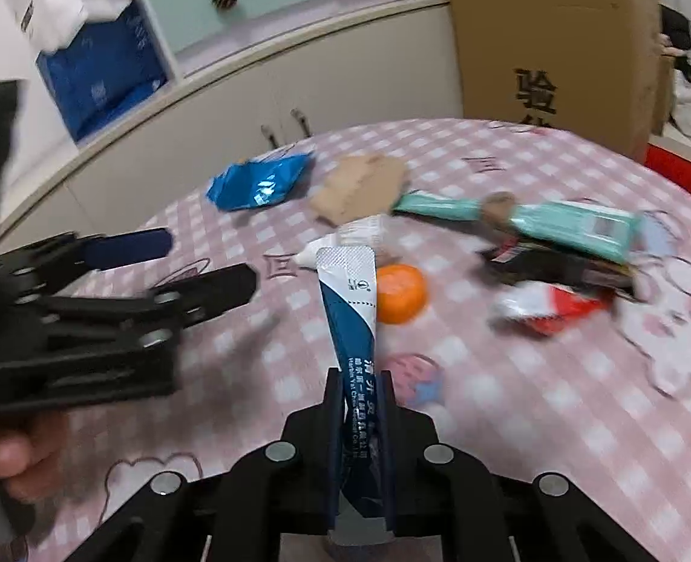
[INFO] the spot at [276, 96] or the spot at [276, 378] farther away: the spot at [276, 96]
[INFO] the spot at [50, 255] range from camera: 14.9 centimeters
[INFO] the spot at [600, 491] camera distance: 9.7 centimeters
